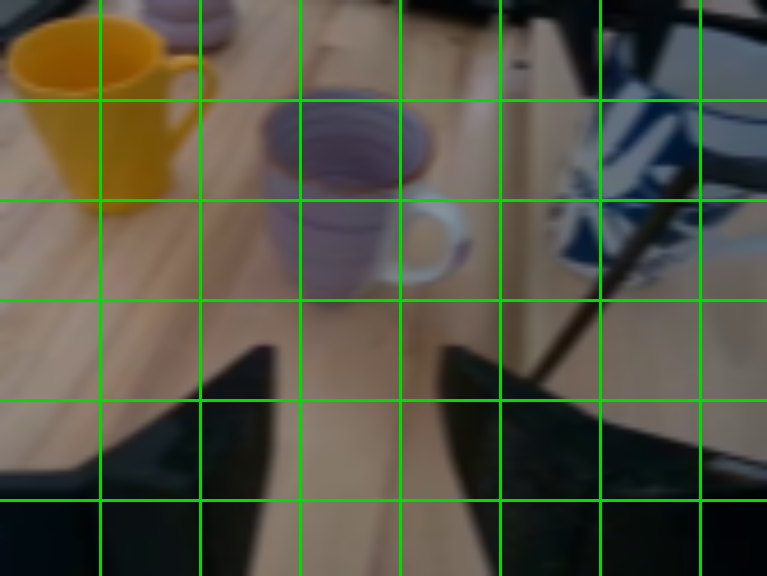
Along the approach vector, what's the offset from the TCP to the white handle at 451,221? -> ~15.9 cm
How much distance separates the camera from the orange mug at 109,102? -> ~29.5 cm
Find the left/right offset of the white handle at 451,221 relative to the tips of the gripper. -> Right: 5.4 cm
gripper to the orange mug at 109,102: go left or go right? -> Left
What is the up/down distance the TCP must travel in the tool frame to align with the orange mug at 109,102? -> Up: 4.6 cm
